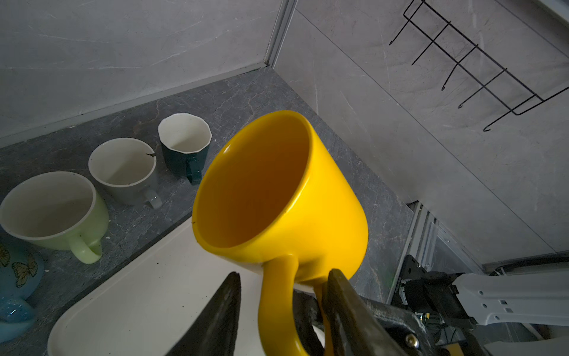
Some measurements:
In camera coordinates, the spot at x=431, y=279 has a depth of 16.3 in.
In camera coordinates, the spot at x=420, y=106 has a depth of 22.2 in.
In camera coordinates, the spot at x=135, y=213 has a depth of 14.2 in.
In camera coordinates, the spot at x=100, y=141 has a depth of 15.5 in.
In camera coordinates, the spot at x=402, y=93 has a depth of 22.7 in.
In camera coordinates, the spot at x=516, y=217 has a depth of 21.4 in.
